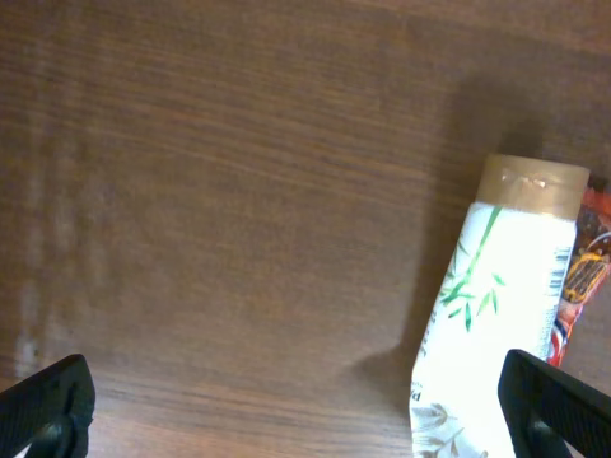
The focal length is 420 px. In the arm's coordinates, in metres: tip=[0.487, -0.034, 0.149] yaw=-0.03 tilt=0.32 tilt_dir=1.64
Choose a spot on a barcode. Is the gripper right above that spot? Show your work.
Barcode: pixel (561, 253)
Spot straight below the gripper: (306, 248)
Error right in the image ≈ 0.124 m
Error up in the image ≈ 0.009 m
Image right, in the arm's axes = (cos(yaw), sin(yaw)) = (cos(-0.03), sin(-0.03)) = (1.000, -0.030)
Image up, in the arm's axes = (-sin(yaw), cos(yaw)) = (0.030, 1.000)
Move = error right × image right + error up × image up = 0.124 × (1.000, -0.030) + 0.009 × (0.030, 1.000) = (0.124, 0.005) m
New position = tip + move = (0.487, -0.034) + (0.124, 0.005) = (0.611, -0.029) m
Length of the move = √(0.124² + 0.005²) = 0.124 m
Lined up (within 0.02 m)? 0.124 ≥ 0.02, so no
